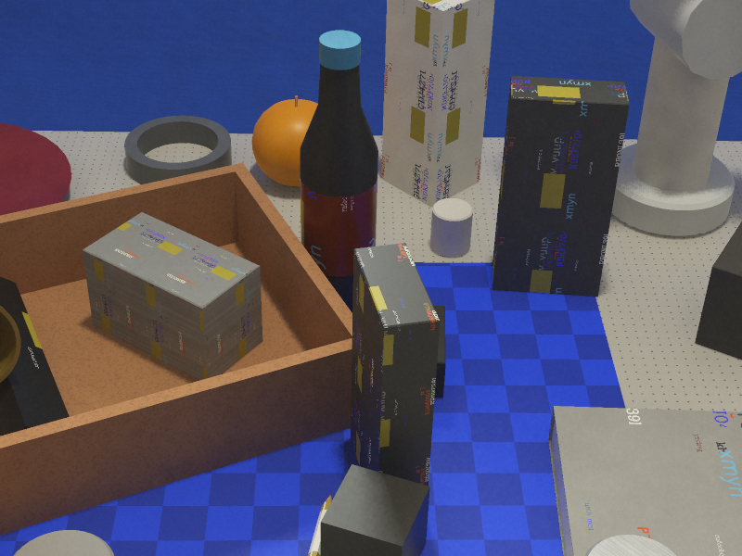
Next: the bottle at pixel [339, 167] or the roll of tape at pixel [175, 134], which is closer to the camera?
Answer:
the bottle
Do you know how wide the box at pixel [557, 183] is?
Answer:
0.088 metres
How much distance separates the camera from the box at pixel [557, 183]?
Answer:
0.992 metres
